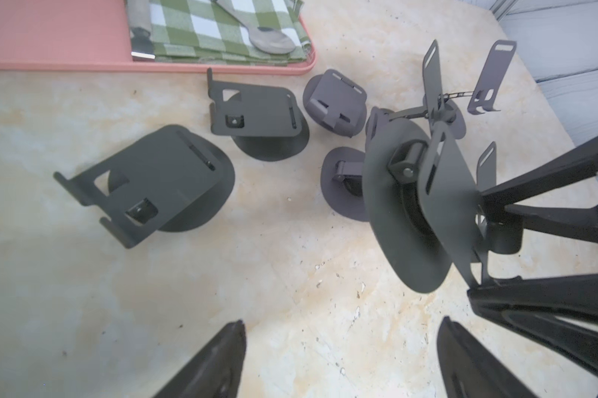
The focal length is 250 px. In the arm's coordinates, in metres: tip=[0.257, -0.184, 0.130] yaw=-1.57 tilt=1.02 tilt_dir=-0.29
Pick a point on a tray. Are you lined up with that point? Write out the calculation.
Tray: pixel (46, 10)
Where the gripper would land if lowered vertically: (271, 329)
Offset right in the image ~ -0.212 m
Offset up in the image ~ 0.223 m
Image right, in the arm's axes = (cos(yaw), sin(yaw)) = (cos(-1.57), sin(-1.57)) = (0.001, -1.000)
Image up, in the arm's axes = (-sin(yaw), cos(yaw)) = (1.000, 0.001)
Move = offset right * image right + offset up * image up = -0.212 * (0.001, -1.000) + 0.223 * (1.000, 0.001) = (0.223, 0.212) m
Target = tip + move = (0.257, -0.184) + (0.223, 0.212) = (0.480, 0.028) m
Distance to move = sqrt(0.223**2 + 0.212**2) = 0.308 m
Lined up (within 0.02 m)? 0.308 >= 0.02, so no
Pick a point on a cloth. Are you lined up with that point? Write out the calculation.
Cloth: pixel (198, 33)
Where the gripper would land if lowered vertically: (271, 329)
Offset right in the image ~ -0.103 m
Offset up in the image ~ 0.240 m
Image right, in the arm's axes = (cos(yaw), sin(yaw)) = (cos(-1.57), sin(-1.57)) = (0.001, -1.000)
Image up, in the arm's axes = (-sin(yaw), cos(yaw)) = (1.000, 0.001)
Move = offset right * image right + offset up * image up = -0.103 * (0.001, -1.000) + 0.240 * (1.000, 0.001) = (0.240, 0.103) m
Target = tip + move = (0.257, -0.184) + (0.240, 0.103) = (0.497, -0.081) m
Distance to move = sqrt(0.240**2 + 0.103**2) = 0.261 m
Lined up (within 0.02 m)? 0.261 >= 0.02, so no
